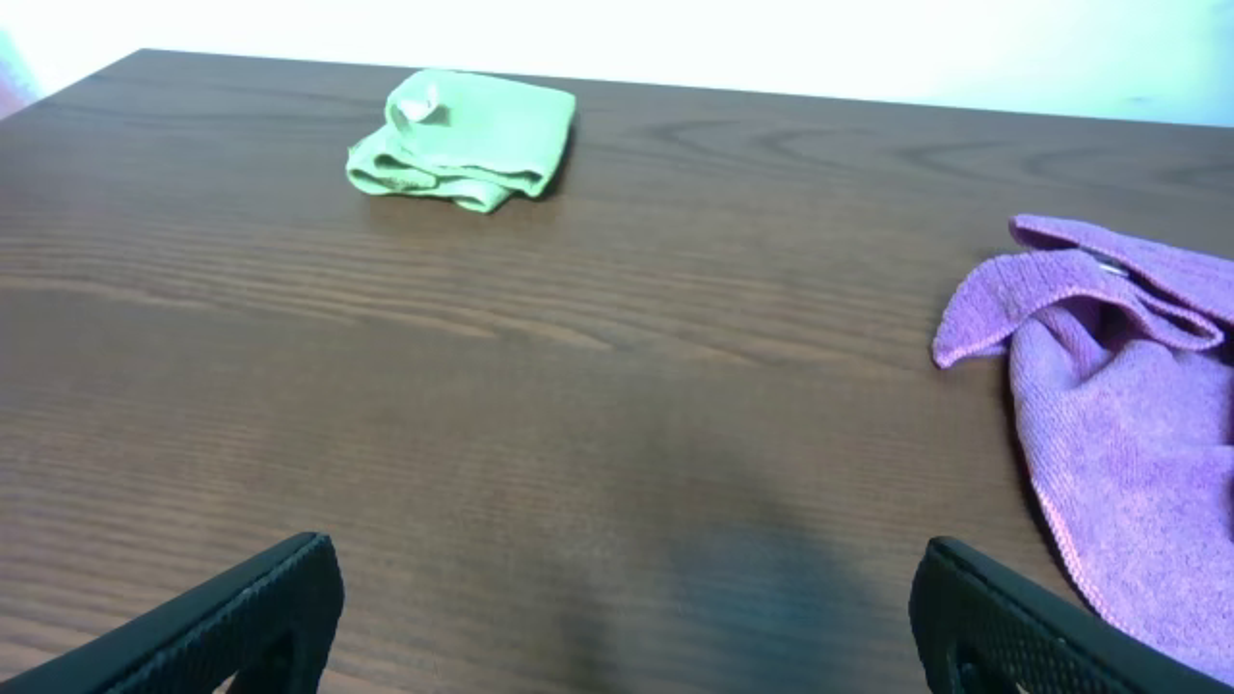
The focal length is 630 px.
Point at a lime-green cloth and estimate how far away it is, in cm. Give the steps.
Pixel: (469, 141)
Edges: (382, 127), (559, 156)
Size in the image = √((559 - 382)² + (156 - 127)²) = 179 px
Actual size ≈ 11.9 cm
Depth = focal length × actual size / size in the image = 630 × 11.9 / 179 = 41.9 cm
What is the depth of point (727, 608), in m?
0.230
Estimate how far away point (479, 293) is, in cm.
35.5
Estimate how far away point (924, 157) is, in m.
0.491
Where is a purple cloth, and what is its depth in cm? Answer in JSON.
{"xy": [1103, 309], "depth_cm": 32.9}
